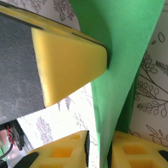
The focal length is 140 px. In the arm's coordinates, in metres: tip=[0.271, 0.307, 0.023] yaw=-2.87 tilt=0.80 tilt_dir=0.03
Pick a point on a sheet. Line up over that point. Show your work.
Sheet: pixel (123, 42)
Spot straight below the gripper: (100, 134)
Offset right in the picture ≈ 0.014 m
Offset up in the picture ≈ 0.061 m
Picture right, in the arm's axes = (cos(yaw), sin(yaw)) = (cos(-2.87), sin(-2.87)) = (-0.963, -0.268)
Picture up, in the arm's axes = (-sin(yaw), cos(yaw)) = (0.268, -0.963)
Move = offset right × picture right + offset up × picture up = 0.014 × (-0.963, -0.268) + 0.061 × (0.268, -0.963) = (0.003, -0.062) m
New position = tip + move = (0.271, 0.307) + (0.003, -0.062) = (0.274, 0.245) m
Length of the move = √(0.003² + (-0.062)²) = 0.062 m
Already lined up (within 0.02 m)? 0.062 ≥ 0.02, so no
